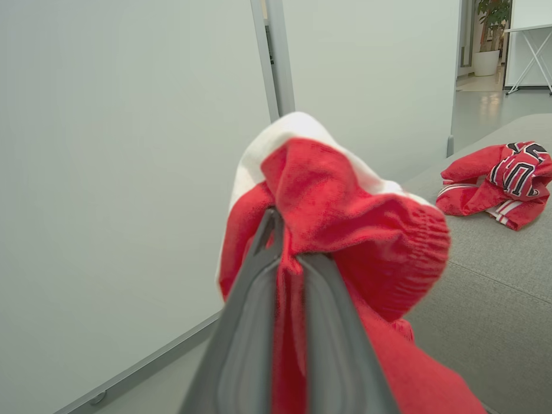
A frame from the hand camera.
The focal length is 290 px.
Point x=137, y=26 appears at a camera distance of 47.0 cm.
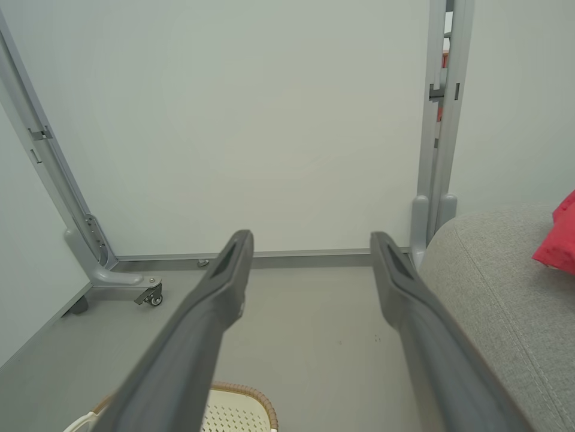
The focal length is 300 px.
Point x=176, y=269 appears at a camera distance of 96.5 cm.
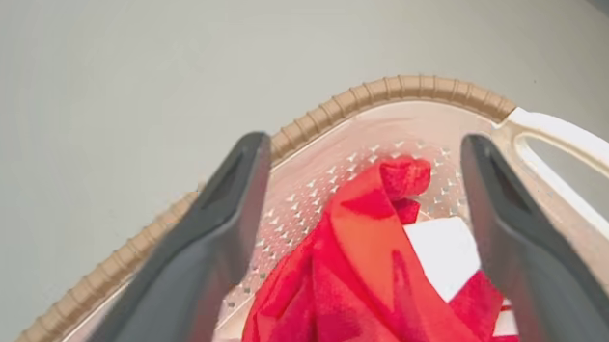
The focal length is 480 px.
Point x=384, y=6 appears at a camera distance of 38.0 cm.
